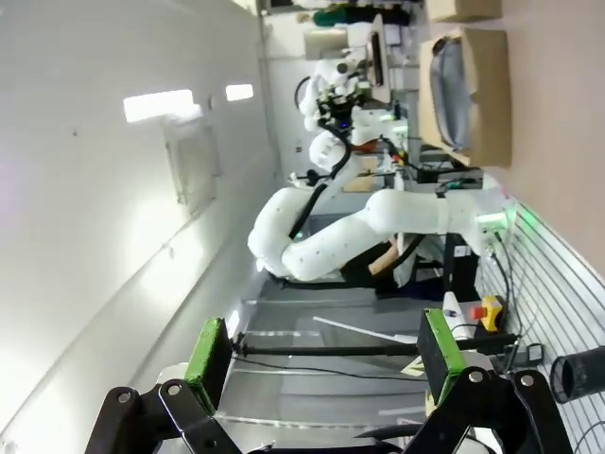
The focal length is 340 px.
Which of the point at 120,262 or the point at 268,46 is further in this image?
the point at 268,46

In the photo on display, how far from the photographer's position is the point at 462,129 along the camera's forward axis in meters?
0.56

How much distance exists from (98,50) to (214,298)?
98.51 inches

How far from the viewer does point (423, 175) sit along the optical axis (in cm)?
234.8

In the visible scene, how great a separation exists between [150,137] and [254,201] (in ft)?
8.15

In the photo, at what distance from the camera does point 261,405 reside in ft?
11.12

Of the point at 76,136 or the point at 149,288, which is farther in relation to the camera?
the point at 149,288

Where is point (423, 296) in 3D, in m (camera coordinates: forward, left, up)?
(3.038, -1.125, -0.579)

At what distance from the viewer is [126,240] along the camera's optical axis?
6.970 feet

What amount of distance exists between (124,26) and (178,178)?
4.445ft

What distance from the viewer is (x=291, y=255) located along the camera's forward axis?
0.94m

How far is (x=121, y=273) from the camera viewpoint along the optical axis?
2.05 m

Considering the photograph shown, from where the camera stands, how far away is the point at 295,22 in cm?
553.4

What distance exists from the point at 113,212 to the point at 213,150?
1.64 m

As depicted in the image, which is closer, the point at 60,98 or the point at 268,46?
the point at 60,98

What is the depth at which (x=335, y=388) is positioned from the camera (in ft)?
11.97

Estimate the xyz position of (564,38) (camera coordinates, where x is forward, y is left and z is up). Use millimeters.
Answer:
(283, -325, 242)

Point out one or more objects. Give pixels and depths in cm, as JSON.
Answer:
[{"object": "pouch", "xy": [445, 89], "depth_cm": 54.7}, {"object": "box", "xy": [473, 95], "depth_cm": 48.2}]
